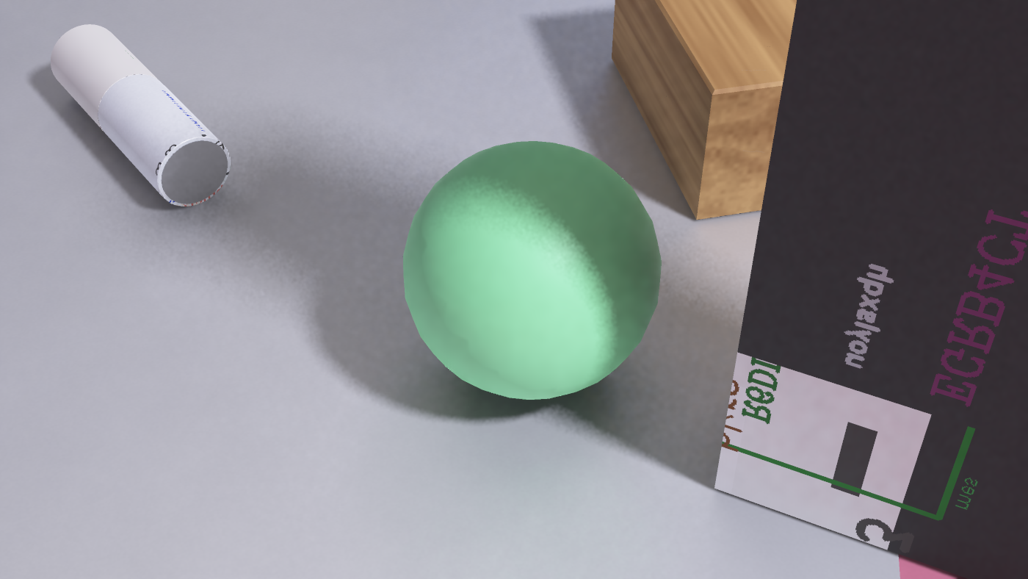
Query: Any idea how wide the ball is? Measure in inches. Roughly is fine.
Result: Somewhere near 2 in.
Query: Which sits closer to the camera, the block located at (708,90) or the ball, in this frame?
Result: The ball, it seems.
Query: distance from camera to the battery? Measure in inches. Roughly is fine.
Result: 14 in, roughly.
